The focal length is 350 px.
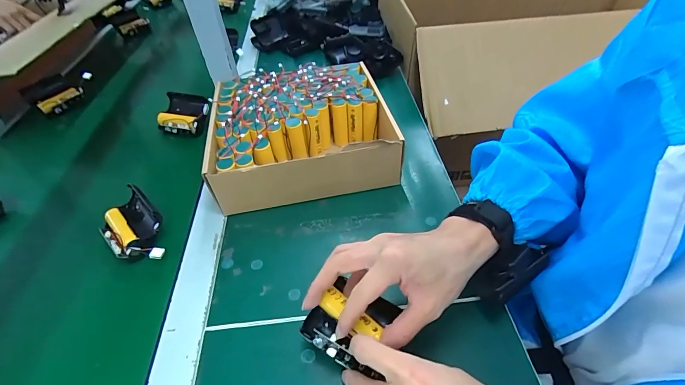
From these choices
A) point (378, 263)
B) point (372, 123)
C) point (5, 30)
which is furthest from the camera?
point (5, 30)

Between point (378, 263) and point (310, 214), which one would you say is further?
point (310, 214)

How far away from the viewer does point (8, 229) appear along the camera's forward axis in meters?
0.49

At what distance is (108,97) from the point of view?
72.6 cm

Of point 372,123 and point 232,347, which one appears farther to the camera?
point 372,123

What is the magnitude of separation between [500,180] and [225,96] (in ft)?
1.30

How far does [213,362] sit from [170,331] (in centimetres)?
5.7

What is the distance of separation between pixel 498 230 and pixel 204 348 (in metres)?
0.29

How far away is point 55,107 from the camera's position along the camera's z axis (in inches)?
26.33

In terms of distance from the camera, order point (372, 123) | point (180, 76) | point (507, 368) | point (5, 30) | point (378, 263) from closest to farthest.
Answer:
point (378, 263) < point (507, 368) < point (372, 123) < point (5, 30) < point (180, 76)

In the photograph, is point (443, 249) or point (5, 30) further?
point (5, 30)

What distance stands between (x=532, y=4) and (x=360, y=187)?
804mm

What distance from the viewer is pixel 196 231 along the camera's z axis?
43.6cm

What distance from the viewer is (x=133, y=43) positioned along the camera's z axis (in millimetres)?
951

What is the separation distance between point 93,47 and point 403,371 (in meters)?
1.01

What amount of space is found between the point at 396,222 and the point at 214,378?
0.822ft

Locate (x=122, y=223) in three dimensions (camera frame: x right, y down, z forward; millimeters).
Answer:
(-264, 37, 420)

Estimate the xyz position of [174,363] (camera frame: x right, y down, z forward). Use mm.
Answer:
(-155, 157, 322)

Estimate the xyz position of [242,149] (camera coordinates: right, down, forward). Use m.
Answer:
(-0.122, -0.053, 0.427)

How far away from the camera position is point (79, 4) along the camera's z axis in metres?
0.85

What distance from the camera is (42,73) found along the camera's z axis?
680 mm

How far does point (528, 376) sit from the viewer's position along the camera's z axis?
0.995ft

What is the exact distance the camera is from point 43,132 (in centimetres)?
66.5
